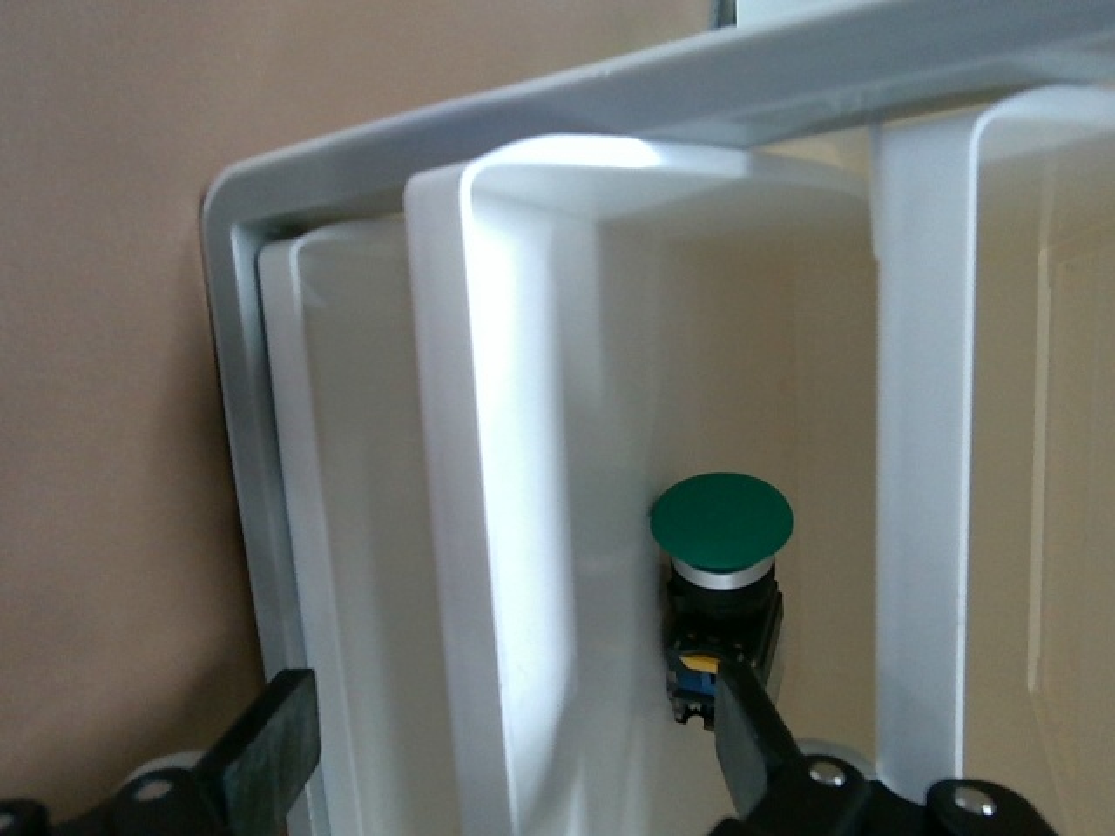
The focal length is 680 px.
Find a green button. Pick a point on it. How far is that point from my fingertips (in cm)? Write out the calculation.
Where the fingertips would meet: at (520, 680), depth ≈ 16.4 cm
Green button: at (718, 521), depth ≈ 18.7 cm
Forward = object depth − fingertip depth = 18.7 − 16.4 = 2.3 cm
Right of the fingertips ≈ 5.3 cm
Down from the fingertips ≈ -3.6 cm
Distance = √(forward² + right² + down²) = √(2.3² + 5.3² + (-3.6)²) = 6.8 cm
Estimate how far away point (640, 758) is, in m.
0.183
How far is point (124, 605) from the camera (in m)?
0.149
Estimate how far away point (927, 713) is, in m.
0.098
